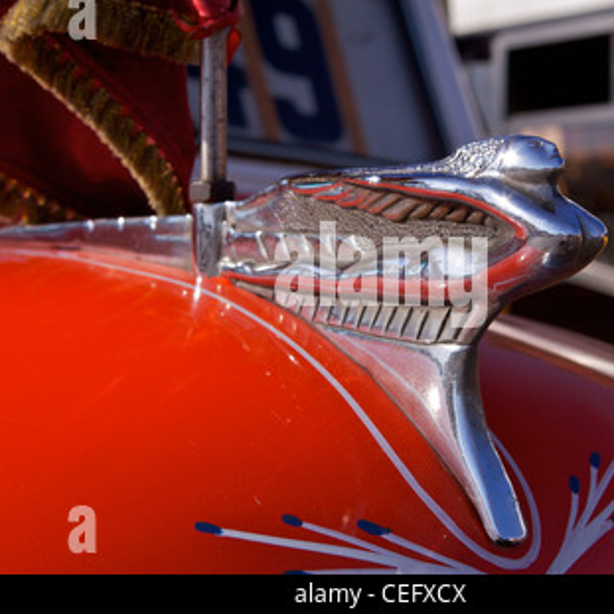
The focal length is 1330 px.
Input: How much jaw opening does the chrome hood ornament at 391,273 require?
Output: roughly 105 millimetres
